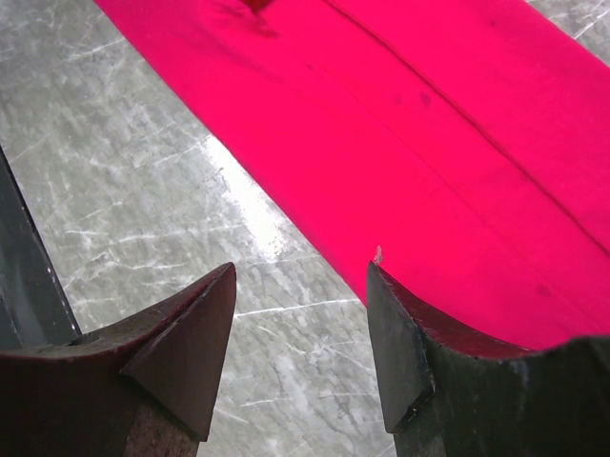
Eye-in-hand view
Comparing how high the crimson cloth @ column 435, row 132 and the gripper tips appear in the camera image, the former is higher.
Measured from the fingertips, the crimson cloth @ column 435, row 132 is 197 mm away.
